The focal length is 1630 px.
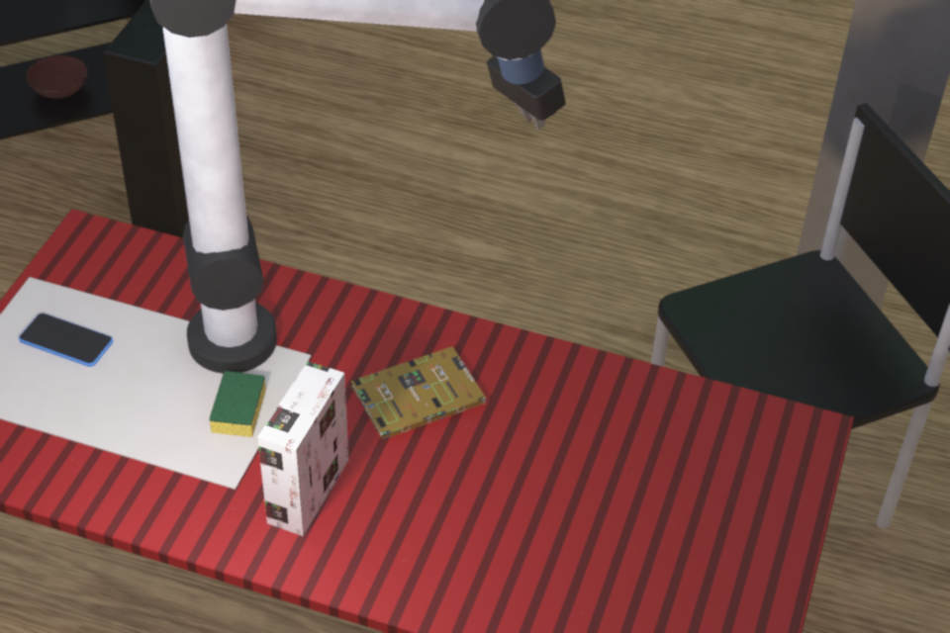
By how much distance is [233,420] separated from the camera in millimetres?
2493

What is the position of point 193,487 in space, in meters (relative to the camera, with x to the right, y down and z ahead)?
(-0.423, 0.257, 2.448)

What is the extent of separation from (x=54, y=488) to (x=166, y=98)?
1518 millimetres

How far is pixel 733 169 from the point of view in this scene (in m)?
4.299

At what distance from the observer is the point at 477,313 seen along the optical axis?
3908 mm

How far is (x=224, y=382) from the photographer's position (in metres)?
2.547

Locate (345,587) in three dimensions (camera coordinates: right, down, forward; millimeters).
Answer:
(-185, 389, 2329)

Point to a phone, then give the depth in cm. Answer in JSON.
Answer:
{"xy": [65, 339], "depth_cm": 263.6}

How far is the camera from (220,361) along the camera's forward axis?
258.0 centimetres

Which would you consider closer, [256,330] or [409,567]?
[409,567]

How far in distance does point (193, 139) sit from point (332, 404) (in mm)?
424

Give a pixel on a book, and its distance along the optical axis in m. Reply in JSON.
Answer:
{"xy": [418, 393], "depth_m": 2.574}

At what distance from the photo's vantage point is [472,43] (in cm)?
465.5

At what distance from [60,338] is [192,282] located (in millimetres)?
317

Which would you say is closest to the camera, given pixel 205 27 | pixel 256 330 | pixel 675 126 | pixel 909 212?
pixel 205 27

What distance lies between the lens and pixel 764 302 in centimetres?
330.9

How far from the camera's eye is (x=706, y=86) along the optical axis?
14.905ft

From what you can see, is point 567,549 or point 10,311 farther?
point 10,311

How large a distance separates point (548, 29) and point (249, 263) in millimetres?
579
